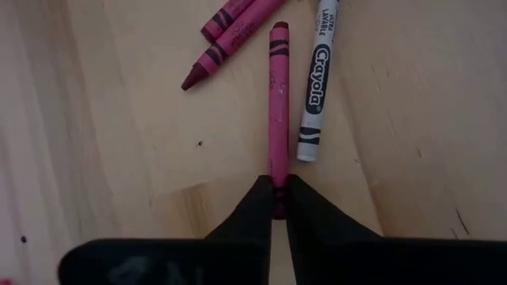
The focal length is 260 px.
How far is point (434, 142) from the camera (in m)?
0.094
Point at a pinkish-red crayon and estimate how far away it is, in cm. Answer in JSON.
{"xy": [279, 35], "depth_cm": 9.6}
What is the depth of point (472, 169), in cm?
9.2
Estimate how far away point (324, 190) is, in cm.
9.8
